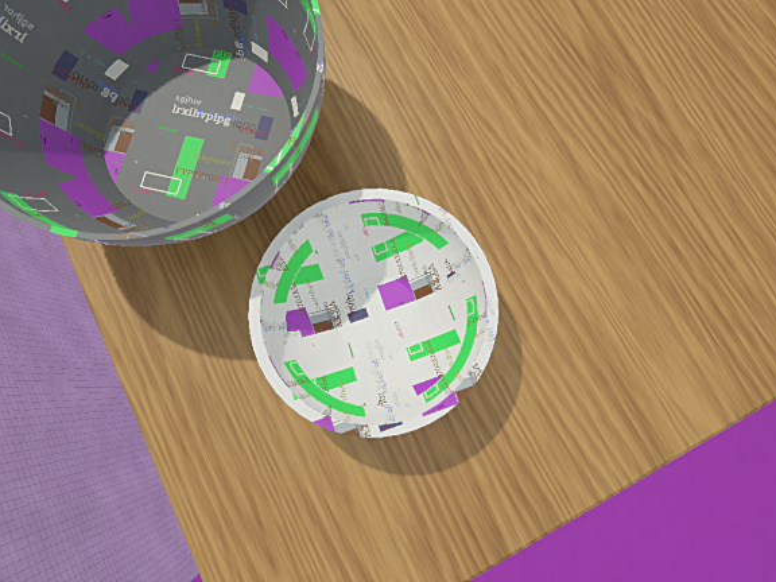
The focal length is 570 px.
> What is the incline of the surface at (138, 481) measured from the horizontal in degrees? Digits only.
90
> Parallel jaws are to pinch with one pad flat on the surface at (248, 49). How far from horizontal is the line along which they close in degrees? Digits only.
30
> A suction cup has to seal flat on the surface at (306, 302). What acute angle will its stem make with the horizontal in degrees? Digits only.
53
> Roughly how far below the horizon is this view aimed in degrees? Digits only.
80
